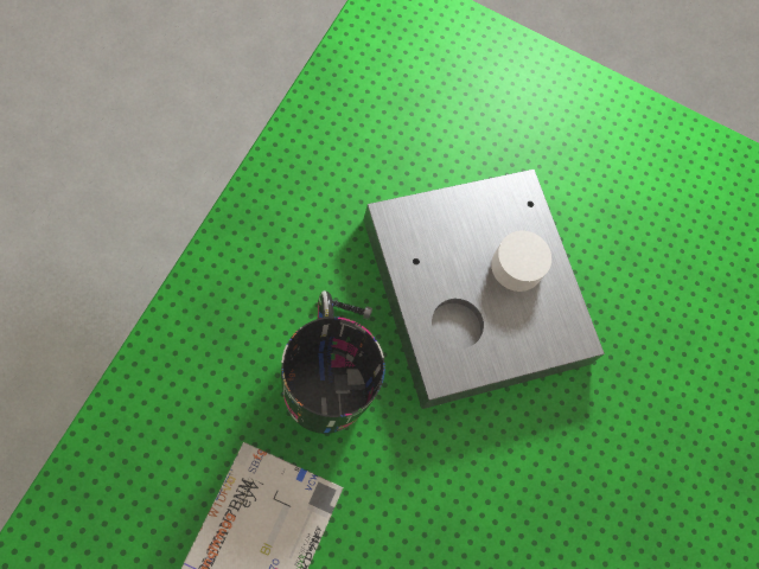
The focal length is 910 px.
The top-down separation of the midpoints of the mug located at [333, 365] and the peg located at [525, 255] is 217 mm.
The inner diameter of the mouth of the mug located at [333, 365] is 83 mm.
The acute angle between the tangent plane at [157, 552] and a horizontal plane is 0°.
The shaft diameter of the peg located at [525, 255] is 51 mm.
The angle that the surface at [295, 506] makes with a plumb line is 90°.
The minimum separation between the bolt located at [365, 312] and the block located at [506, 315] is 19 mm.
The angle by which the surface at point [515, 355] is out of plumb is 90°.
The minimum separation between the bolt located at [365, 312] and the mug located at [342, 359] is 23 mm.
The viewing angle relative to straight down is 22°.
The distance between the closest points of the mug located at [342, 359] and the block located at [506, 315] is 43 mm.
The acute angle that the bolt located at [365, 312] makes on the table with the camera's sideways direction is 14°.
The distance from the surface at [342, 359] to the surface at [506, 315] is 160 mm.
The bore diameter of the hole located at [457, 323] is 49 mm.
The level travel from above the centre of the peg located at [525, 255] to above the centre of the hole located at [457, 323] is 85 mm.
